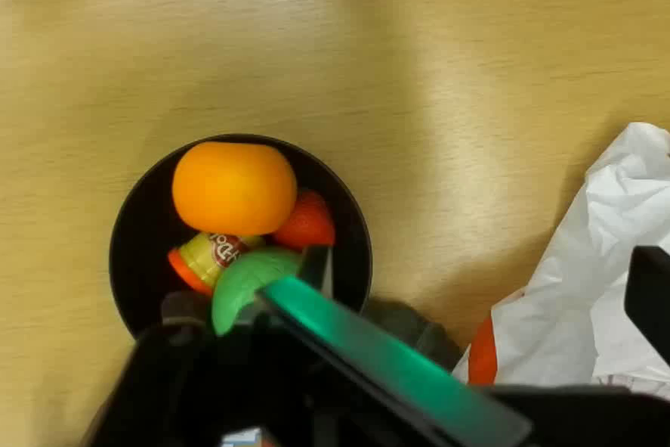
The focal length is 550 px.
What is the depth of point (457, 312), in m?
0.436
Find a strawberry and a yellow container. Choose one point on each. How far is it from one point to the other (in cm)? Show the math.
Strawberry: at (307, 221), depth ≈ 39.1 cm
Yellow container: at (211, 254), depth ≈ 38.3 cm
Gap in the image plane ≈ 6.9 cm
Depth gap = 39.1 - 38.3 = 0.8 cm
Straight-line distance = √(gap in the image plane² + depth gap²) = √(6.9² + 0.8²) = 6.9 cm
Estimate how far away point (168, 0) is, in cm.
41.4
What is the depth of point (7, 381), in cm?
43.9
